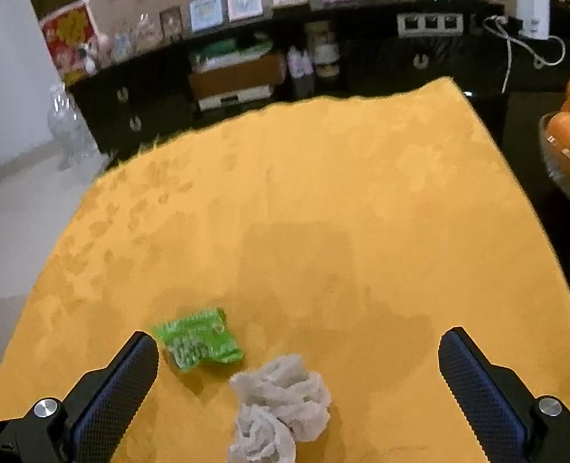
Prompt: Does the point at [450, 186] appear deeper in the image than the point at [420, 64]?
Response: No

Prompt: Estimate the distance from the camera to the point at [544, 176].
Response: ~303mm

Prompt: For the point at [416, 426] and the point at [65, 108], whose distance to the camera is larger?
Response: The point at [65, 108]

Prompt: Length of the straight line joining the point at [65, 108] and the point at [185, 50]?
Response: ~847mm

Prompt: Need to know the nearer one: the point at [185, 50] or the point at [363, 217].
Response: The point at [363, 217]

